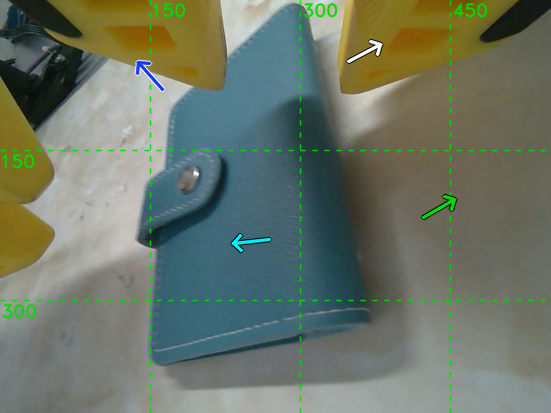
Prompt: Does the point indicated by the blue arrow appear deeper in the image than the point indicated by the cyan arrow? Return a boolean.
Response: false

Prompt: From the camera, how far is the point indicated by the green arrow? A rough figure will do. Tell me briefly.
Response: Maybe 8cm.

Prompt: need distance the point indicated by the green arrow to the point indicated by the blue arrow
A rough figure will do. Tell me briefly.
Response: Looks like 8cm.

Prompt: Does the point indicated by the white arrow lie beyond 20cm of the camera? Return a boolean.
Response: false

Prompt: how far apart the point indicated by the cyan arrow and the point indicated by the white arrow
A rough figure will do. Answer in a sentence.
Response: I'd say 6cm.

